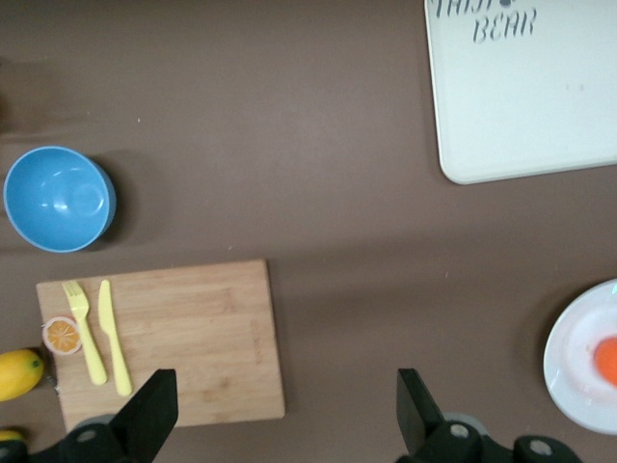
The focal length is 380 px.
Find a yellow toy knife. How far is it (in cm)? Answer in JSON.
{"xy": [106, 309], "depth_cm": 52.6}
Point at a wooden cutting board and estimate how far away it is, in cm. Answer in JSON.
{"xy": [200, 322], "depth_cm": 52.9}
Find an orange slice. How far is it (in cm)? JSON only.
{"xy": [61, 332], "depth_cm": 53.1}
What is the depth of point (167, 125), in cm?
50.9
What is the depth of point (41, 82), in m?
0.50
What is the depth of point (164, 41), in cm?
49.5
